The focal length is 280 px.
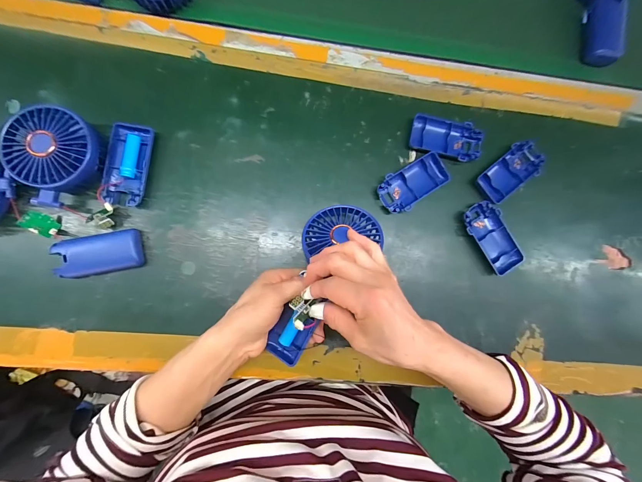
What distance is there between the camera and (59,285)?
311mm

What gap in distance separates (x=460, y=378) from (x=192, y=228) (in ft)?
1.050

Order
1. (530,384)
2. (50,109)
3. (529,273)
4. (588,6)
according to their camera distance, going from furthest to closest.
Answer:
(588,6) → (529,273) → (50,109) → (530,384)

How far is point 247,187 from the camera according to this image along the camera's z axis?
351 mm

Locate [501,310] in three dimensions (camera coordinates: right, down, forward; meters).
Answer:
(0.239, 0.092, 0.368)

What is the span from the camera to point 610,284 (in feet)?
1.265

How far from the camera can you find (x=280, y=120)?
1.181 ft

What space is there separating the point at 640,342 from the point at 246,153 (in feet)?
2.006

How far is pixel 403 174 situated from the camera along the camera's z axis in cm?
35.7

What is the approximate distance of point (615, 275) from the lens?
0.395 metres

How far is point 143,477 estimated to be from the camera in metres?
0.263

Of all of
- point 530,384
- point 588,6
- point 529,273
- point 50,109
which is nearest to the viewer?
point 530,384

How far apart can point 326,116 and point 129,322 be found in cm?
35.4

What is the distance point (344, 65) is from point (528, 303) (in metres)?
0.404

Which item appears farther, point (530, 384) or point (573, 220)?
point (573, 220)

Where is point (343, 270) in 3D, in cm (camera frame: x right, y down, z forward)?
(1.9, 2.5, 23.5)

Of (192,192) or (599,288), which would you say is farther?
(599,288)

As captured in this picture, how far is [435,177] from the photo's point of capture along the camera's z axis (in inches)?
14.24

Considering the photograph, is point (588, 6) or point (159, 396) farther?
point (588, 6)

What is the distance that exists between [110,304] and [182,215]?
5.28 inches

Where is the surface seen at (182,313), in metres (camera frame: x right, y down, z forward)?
(-0.165, 0.087, 0.331)

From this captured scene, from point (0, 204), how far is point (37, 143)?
0.289ft

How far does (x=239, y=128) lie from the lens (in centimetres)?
35.5
